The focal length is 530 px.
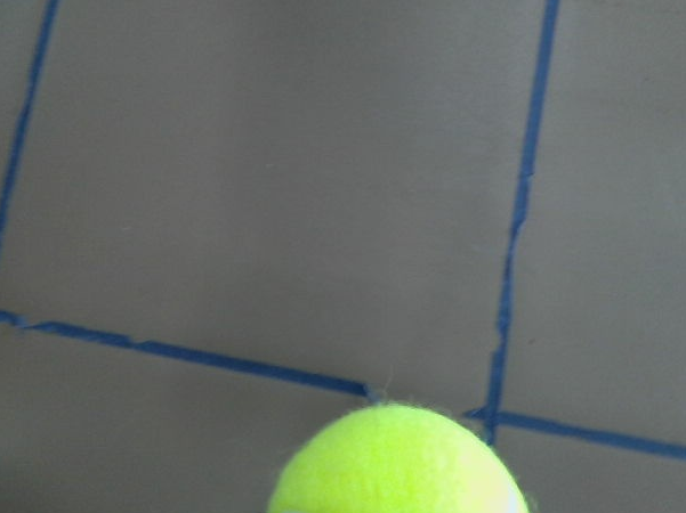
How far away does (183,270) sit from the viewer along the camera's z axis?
40.4 centimetres

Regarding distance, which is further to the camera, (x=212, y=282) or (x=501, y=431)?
(x=212, y=282)

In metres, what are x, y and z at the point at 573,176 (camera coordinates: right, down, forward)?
(0.169, -0.059, 0.387)

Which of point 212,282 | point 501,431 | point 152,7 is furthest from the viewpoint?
point 152,7

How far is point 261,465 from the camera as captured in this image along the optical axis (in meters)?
0.38

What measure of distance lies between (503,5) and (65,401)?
1.486 ft

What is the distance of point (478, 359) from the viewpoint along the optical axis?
37.7cm

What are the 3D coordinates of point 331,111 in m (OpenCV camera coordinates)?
(-0.009, -0.113, 0.409)

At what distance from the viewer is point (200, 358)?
39.5 cm

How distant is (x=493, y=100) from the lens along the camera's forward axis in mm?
399

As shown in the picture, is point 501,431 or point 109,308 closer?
point 501,431

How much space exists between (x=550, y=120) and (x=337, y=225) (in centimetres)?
17.8

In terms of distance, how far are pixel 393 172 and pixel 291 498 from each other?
0.29 metres

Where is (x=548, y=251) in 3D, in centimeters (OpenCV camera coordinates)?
(14.9, -0.4, 38.2)

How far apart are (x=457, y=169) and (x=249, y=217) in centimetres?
16.1

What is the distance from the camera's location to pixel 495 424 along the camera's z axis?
0.37 metres

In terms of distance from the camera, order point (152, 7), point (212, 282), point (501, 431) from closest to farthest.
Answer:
point (501, 431), point (212, 282), point (152, 7)

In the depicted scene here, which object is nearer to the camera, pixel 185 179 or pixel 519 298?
pixel 519 298

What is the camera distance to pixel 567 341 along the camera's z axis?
14.70 inches

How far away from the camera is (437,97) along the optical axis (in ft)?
1.32

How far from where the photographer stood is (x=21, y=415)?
15.79 inches

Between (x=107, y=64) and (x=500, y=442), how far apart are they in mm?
421

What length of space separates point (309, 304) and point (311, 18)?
0.746 feet
